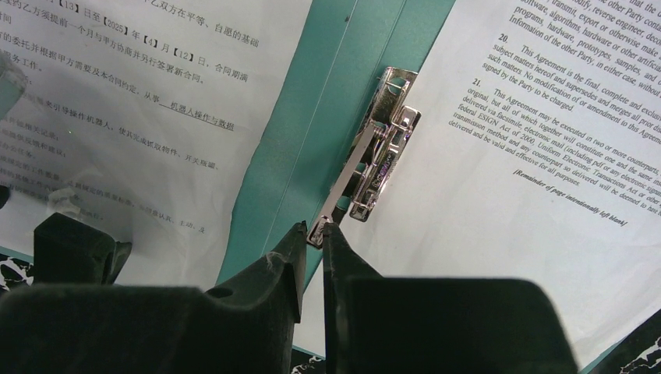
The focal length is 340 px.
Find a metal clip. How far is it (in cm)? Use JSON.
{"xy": [391, 118], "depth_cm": 16.7}
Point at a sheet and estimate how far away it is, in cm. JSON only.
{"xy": [134, 125], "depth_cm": 18.1}
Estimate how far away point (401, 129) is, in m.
0.171
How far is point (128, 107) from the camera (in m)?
0.177
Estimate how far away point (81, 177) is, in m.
0.196
